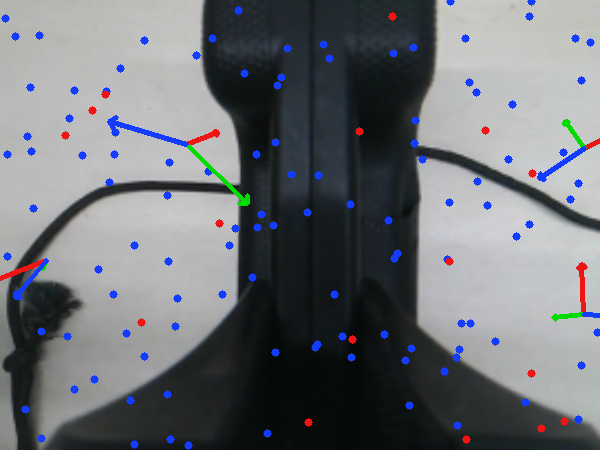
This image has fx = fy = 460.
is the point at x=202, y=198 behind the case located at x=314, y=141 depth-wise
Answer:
yes
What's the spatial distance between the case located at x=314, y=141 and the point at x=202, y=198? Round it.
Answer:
approximately 24 cm
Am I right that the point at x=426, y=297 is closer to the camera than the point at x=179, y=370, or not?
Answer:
no
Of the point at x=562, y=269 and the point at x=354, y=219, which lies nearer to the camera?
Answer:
the point at x=354, y=219
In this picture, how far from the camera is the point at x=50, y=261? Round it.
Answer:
approximately 34 cm
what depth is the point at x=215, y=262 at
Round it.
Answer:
approximately 33 cm
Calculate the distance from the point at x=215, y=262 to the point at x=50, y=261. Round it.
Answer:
approximately 12 cm
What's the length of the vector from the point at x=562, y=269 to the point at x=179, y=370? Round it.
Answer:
approximately 30 cm
